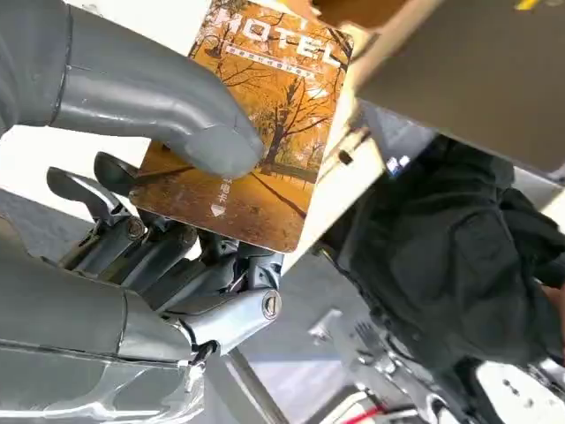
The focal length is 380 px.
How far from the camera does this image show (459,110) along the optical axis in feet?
1.202

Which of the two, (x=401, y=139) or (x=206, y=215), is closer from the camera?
(x=206, y=215)

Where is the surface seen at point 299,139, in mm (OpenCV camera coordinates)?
(5, -24, 128)

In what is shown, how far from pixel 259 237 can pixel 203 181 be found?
0.082 feet

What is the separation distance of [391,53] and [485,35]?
102 mm

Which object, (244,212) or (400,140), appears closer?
(244,212)

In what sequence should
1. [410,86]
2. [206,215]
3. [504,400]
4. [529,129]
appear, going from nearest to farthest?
[206,215] < [529,129] < [410,86] < [504,400]

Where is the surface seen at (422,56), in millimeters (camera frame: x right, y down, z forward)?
(154, -174, 439)

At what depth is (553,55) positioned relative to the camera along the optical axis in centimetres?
34.0

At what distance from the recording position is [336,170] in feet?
1.870

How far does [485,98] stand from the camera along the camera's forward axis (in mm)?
358

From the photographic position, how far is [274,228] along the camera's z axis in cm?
12.2

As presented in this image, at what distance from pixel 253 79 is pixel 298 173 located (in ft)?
0.116

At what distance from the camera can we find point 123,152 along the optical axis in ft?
1.029

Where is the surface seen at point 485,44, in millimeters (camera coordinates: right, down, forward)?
(198, -165, 393)

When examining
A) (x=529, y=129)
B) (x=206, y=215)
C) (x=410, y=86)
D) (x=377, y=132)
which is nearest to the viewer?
(x=206, y=215)

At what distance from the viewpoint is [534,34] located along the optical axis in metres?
0.363

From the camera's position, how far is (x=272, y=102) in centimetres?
12.8

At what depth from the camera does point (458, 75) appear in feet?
1.285

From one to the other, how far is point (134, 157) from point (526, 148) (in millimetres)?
316

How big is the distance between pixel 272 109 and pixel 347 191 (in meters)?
0.518

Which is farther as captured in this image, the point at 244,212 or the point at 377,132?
the point at 377,132

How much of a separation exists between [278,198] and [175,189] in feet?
0.108
